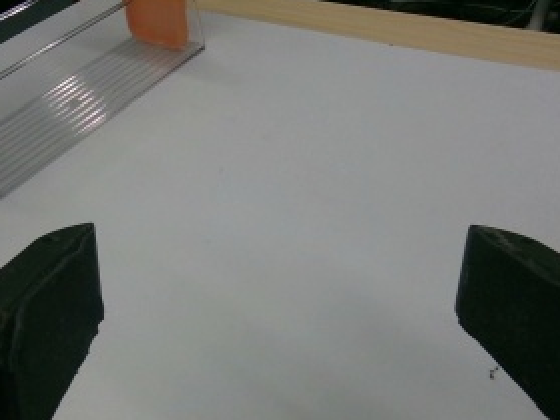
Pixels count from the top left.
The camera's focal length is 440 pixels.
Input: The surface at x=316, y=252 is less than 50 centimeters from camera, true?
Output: Yep.
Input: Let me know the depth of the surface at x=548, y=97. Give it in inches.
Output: Its depth is about 11.8 inches.
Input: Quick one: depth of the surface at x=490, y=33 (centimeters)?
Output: Roughly 40.3 centimeters from the viewpoint.
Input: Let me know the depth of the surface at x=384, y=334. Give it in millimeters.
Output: It's about 202 millimeters away.
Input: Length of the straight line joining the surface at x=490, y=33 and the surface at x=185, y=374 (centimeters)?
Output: Roughly 38.4 centimeters.
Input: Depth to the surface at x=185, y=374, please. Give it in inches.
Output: I'd say 7.7 inches.
